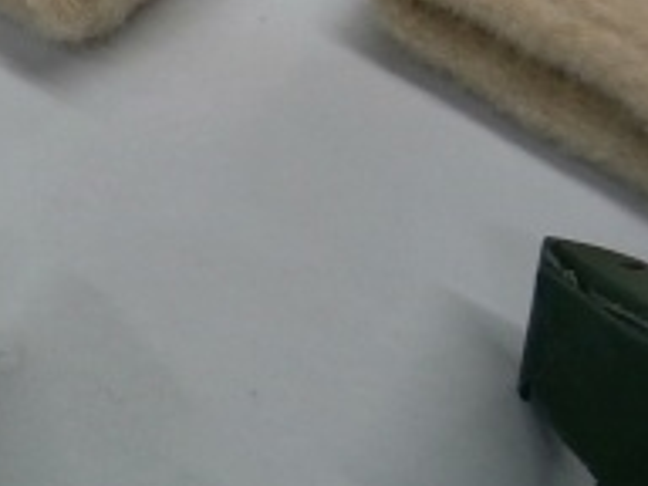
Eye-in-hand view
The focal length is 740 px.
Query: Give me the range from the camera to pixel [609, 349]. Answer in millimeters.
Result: around 81 millimeters
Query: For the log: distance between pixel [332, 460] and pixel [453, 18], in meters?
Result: around 0.076 meters
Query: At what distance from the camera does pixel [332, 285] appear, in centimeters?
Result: around 11.4 centimeters
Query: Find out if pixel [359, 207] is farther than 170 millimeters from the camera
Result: nope
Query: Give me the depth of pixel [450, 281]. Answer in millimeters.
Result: around 118 millimeters
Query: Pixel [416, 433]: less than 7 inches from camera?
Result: yep
